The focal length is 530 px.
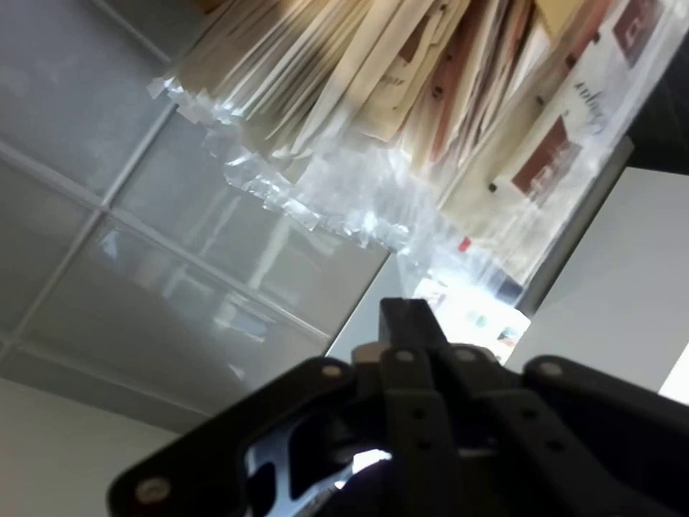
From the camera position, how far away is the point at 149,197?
35.6 cm

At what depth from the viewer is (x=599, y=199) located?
255.2 centimetres

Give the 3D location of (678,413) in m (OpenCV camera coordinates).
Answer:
(0.065, 0.030, 0.107)

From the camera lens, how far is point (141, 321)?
1.245 ft

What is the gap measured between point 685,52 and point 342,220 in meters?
2.12

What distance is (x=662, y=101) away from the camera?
2.22m

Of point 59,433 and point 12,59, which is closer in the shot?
point 12,59

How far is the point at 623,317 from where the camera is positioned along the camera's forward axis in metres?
2.24

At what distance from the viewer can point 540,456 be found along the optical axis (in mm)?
87

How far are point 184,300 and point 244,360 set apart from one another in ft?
0.28

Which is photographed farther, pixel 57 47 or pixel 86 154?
pixel 86 154

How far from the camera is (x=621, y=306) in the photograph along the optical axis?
89.31 inches

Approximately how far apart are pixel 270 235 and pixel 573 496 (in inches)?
14.33

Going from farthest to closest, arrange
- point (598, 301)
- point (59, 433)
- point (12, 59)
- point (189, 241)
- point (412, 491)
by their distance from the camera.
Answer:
1. point (598, 301)
2. point (189, 241)
3. point (59, 433)
4. point (12, 59)
5. point (412, 491)

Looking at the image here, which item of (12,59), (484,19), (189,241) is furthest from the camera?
(189,241)

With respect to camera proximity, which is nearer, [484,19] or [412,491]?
[412,491]

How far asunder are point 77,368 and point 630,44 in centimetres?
40.9

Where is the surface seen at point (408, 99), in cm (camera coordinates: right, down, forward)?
(3.4, -8.6, 28.8)

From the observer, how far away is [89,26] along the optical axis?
30.4 centimetres

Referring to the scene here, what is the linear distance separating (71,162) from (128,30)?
8.9 cm

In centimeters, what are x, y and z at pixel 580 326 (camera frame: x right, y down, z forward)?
(101.2, 29.3, 233.5)

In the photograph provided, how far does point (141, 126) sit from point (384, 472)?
312 mm

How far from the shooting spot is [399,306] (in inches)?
6.22
